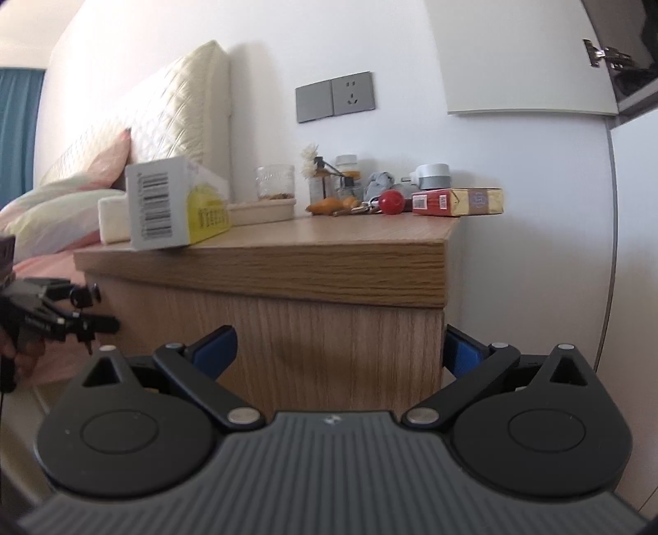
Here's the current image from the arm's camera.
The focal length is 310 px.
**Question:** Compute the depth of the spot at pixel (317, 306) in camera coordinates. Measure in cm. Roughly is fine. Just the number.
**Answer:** 14

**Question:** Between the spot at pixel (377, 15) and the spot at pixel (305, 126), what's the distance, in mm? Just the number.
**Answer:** 306

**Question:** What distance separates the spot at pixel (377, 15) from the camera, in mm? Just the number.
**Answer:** 503

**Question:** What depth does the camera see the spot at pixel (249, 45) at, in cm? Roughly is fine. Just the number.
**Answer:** 64

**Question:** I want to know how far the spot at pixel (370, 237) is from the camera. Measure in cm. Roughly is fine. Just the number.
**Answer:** 13

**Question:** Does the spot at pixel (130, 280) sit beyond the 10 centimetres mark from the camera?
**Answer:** Yes.

